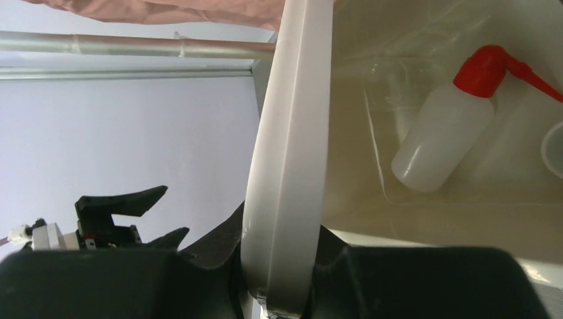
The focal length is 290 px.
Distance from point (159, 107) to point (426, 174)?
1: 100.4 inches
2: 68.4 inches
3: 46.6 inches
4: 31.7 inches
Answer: 4
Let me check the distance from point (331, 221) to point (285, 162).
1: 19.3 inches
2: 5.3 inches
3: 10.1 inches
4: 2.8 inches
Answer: 3
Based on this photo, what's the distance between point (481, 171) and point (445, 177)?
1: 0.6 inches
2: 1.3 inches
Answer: 2
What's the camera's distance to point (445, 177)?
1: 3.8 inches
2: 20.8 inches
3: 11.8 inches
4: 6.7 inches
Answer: 3
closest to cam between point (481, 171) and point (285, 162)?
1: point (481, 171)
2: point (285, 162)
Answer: 2
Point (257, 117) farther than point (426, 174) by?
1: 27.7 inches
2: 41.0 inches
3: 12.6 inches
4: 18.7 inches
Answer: 1
